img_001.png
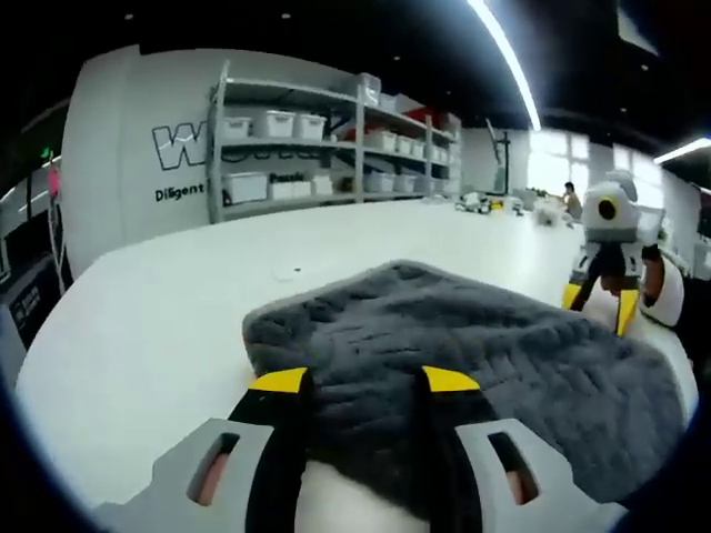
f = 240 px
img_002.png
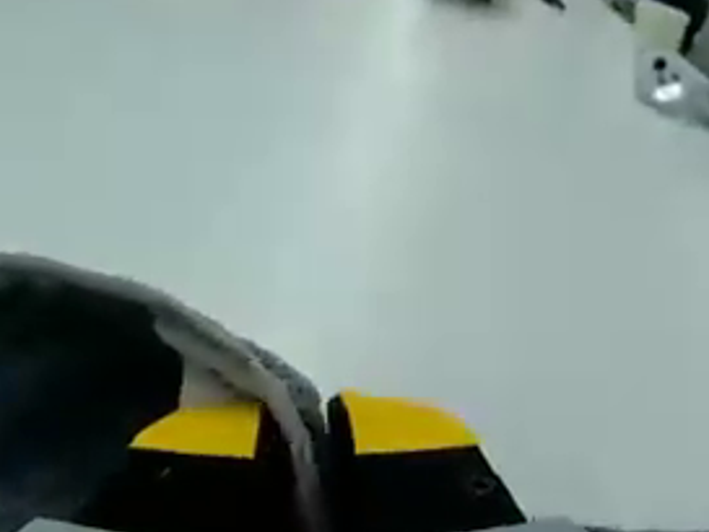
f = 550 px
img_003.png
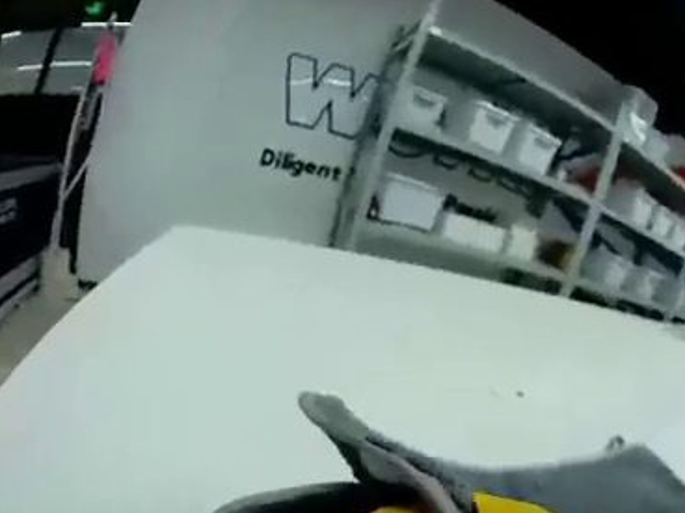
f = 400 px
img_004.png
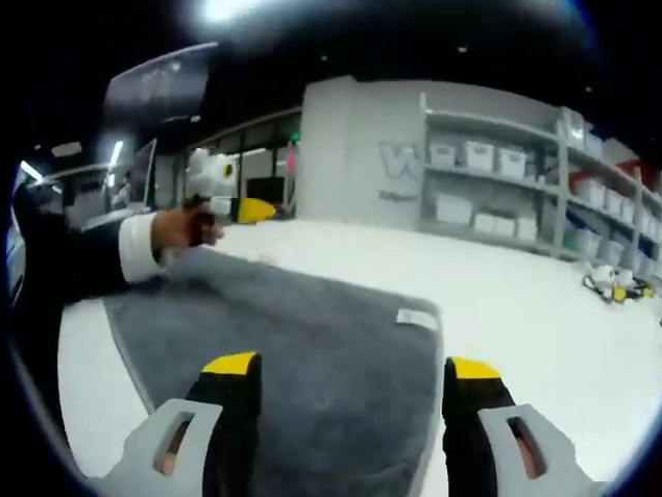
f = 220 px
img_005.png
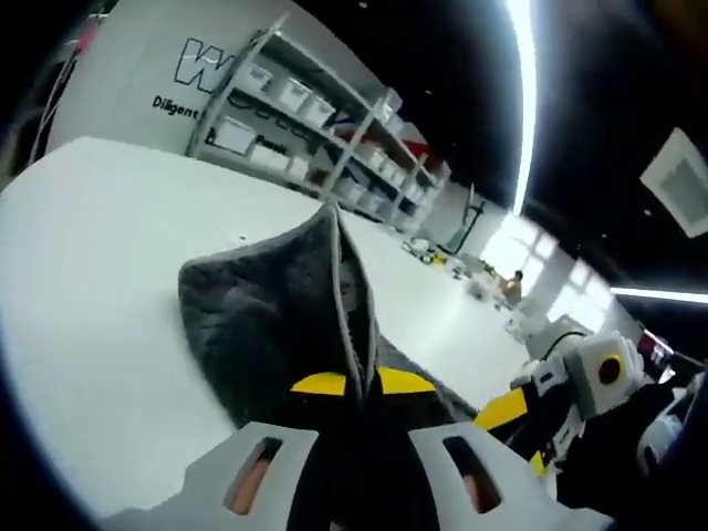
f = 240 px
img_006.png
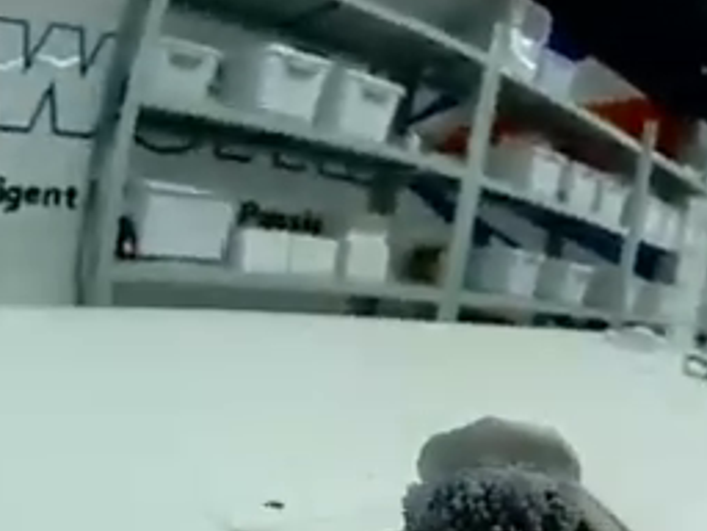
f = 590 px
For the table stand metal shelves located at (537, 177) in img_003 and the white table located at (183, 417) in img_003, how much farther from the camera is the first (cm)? Around 183.7 cm, I think.
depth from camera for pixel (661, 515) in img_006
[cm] 31.7 cm or so.
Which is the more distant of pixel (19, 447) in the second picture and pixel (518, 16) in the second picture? Pixel (518, 16) in the second picture, by depth.
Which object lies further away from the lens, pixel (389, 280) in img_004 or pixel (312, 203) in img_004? Pixel (312, 203) in img_004 is farther.
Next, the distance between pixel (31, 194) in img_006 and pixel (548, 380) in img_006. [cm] Straight line: 216.2 cm.
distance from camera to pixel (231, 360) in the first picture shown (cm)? Around 15.1 cm.
